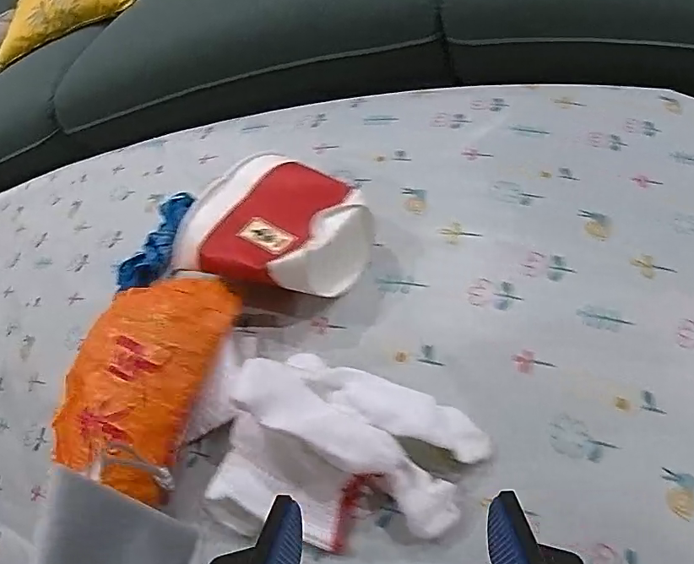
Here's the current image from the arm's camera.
Of the blue scrap seen at (151, 245) and pixel (491, 382), which has the smaller depth?
A) the blue scrap seen at (151, 245)
B) pixel (491, 382)
B) pixel (491, 382)
Of the dark green sofa seen at (459, 0) and the flowered tablecloth seen at (645, 355), which has the smaller depth?
A) the dark green sofa
B) the flowered tablecloth
B) the flowered tablecloth
Of pixel (616, 130) and the orange bag seen at (147, 371), which has the smaller depth?
A) the orange bag seen at (147, 371)
B) pixel (616, 130)
A) the orange bag seen at (147, 371)
